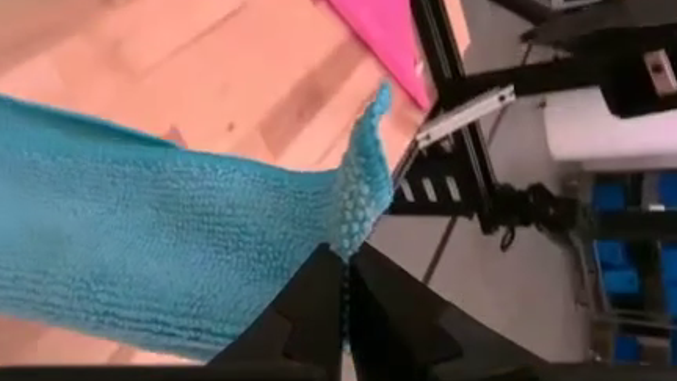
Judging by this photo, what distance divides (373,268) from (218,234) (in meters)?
0.059

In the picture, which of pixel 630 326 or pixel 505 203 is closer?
pixel 505 203

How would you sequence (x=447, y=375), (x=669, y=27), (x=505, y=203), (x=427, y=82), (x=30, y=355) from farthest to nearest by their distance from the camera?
(x=505, y=203)
(x=427, y=82)
(x=30, y=355)
(x=669, y=27)
(x=447, y=375)

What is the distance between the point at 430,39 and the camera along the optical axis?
0.738m

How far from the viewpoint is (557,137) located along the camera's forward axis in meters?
5.016

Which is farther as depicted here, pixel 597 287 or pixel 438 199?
pixel 597 287

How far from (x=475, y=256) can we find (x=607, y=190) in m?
2.530

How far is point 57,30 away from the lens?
0.294m

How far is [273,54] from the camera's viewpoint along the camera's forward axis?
46.4cm

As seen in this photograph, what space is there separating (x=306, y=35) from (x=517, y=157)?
3.912 meters

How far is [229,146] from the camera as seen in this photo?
1.364 feet

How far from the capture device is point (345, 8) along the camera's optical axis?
0.554 metres

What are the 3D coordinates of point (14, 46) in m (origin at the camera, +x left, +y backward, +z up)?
(0.187, -0.274, 0.083)

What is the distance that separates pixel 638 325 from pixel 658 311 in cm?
23.0

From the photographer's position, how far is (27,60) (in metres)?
0.279

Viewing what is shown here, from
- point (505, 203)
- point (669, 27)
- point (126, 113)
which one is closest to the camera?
point (669, 27)

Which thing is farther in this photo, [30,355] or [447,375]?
[30,355]

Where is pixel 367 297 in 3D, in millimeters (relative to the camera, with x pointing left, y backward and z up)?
(-4, -84, -17)

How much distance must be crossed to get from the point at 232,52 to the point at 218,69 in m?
0.023

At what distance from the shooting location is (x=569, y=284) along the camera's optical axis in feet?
16.988

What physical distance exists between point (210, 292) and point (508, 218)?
0.818 m

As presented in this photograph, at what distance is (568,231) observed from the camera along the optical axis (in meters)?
0.837

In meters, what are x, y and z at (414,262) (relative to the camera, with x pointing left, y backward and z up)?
(-0.383, -2.677, -0.370)
